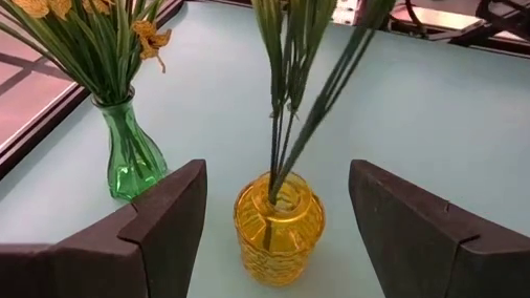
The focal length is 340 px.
How far to the side of the end effector does the green vase at (136, 164) lie? Tell me briefly.
Answer: It's 0.125 metres left.
Am I, at my fingertips, closer than 0.26 metres to the yellow vase at (281, 229)? Answer yes or no.
Answer: yes
How far must you still advance to be level with the green vase at (136, 164)? Tell me briefly.
Answer: 0.204 metres forward.
